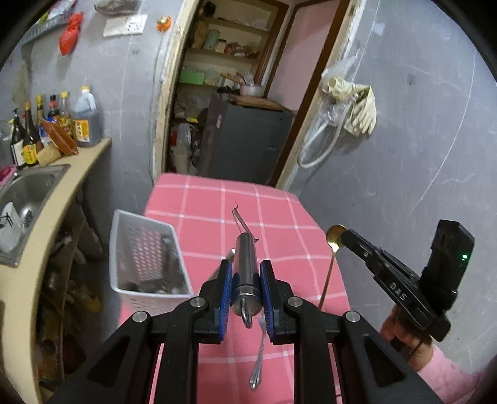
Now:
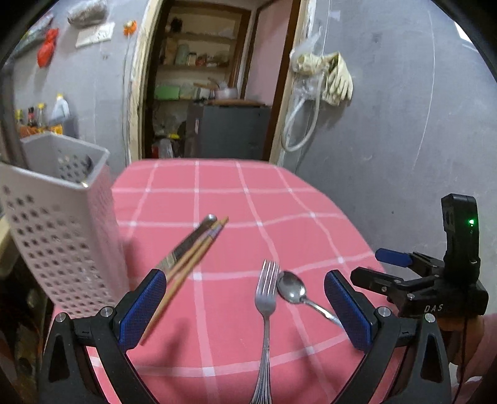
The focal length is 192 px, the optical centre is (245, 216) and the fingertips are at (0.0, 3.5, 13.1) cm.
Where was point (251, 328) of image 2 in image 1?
[255, 337]
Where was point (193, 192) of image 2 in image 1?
[219, 223]
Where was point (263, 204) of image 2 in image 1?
[273, 240]
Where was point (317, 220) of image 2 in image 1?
[311, 262]
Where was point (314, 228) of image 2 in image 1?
[307, 269]
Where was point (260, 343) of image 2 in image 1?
[258, 345]
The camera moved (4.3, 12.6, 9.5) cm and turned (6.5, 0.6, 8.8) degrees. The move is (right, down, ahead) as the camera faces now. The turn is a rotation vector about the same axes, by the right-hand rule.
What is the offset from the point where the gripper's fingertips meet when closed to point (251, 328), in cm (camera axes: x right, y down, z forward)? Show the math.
Match in image 1: (255, 337)
Lens distortion: too large to triangulate
Depth by eye ≈ 16.4 cm
Right of the camera ≈ 0.5 cm
Down from the camera ≈ 11.0 cm
From the fingertips = (right, down, depth) - fingertips = (0.5, 11.0, 16.4) - (0.0, 3.5, 13.1) = (0.5, 7.5, 3.3) cm
Between the fingers? no
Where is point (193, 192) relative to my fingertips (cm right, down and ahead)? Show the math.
Match in image 1: (219, 223)
Lens distortion: small
With the camera's turn undone = (219, 223) rotated by (-6.5, -0.6, -8.8) degrees = (220, 249)
Shift in y = 249 - 192 = 57 px
Pixels from centre = 249 - 216 = 33 px
Depth = (focal length · move down - pixels from centre · move ahead) / shift = (192 · 12.6 - 33 · 9.5) / 57 = (2419.2 - 313.5) / 57 = 2105.7 / 57 = 36.9 cm
Right of the camera ≈ -10.5 cm
Down from the camera ≈ -4.7 cm
From the fingertips = (right, down, depth) - fingertips = (-10.5, -4.7, 36.9) - (0.0, 3.5, 13.1) = (-10.5, -8.2, 23.8) cm
Between the fingers? no
